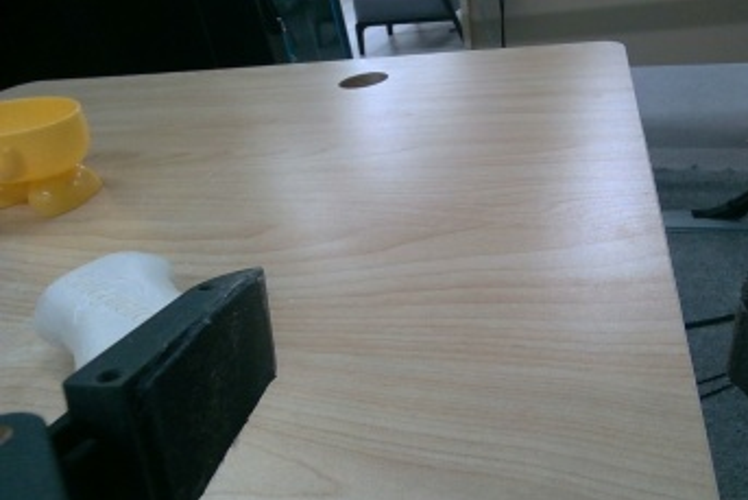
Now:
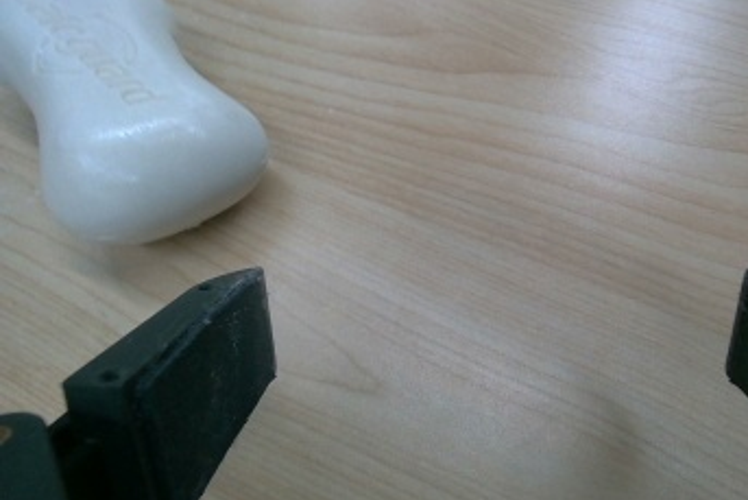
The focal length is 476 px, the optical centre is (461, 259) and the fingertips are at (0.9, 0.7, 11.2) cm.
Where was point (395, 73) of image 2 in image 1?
[337, 263]
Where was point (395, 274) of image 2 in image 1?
[346, 399]
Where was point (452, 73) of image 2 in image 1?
[379, 251]
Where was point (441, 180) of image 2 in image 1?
[378, 324]
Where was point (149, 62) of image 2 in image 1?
[152, 295]
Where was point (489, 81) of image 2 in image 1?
[408, 249]
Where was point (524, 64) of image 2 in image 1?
[435, 230]
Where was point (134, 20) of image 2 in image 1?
[144, 275]
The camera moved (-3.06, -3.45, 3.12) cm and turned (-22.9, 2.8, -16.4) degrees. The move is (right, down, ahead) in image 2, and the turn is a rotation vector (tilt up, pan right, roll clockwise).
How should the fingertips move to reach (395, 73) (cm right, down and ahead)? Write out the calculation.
In image 1: (337, 263)
Lens distortion: small
With the camera's turn undone = (337, 263) rotated by (22.9, -2.8, 16.4) degrees = (332, 19)
Parallax in x = 332 − 395 = -63 px
Pixels from centre = 332 − 461 = -129 px
Depth = (focal length × move right − pixels from centre × move ahead) ÷ parallax = (476 × (-3.06) − (-129) × 3.12) ÷ (-63) = (-1456.56 − (-402.48)) ÷ (-63) = -1054.08 ÷ (-63) = 16.7 cm
Right of the camera = (x − centre x) × depth ÷ focal length = (395 − 461) × 16.7 ÷ 476 = -2.3 cm
Down from the camera = (y − centre y) × depth ÷ focal length = (73 − 259) × 16.7 ÷ 476 = -6.5 cm
Offset = (right, down, depth) − fingertips = (-2.3, -6.5, 16.7) − (0.9, 0.7, 11.2) = (-3.2, -7.2, 5.5) cm
Between the fingers? no
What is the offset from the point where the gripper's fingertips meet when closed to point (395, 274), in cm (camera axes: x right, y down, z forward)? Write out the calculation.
In image 1: (346, 399)
Lens distortion: small
With the camera's turn undone = (346, 399) rotated by (22.9, -2.8, 16.4) degrees = (316, 167)
Parallax in y = 167 − 274 = -107 px
Pixels from centre = 167 − 259 = -92 px
Depth = (focal length × move down − pixels from centre × move ahead) ÷ parallax = (476 × (-3.45) − (-92) × 3.12) ÷ (-107) = (-1642.2 − (-287.04)) ÷ (-107) = -1355.16 ÷ (-107) = 12.7 cm
Right of the camera = (x − centre x) × depth ÷ focal length = (395 − 461) × 12.7 ÷ 476 = -1.8 cm
Down from the camera = (y − centre y) × depth ÷ focal length = (274 − 259) × 12.7 ÷ 476 = 0.4 cm
Offset = (right, down, depth) − fingertips = (-1.8, 0.4, 12.7) − (0.9, 0.7, 11.2) = (-2.7, -0.3, 1.5) cm
Between the fingers? maybe
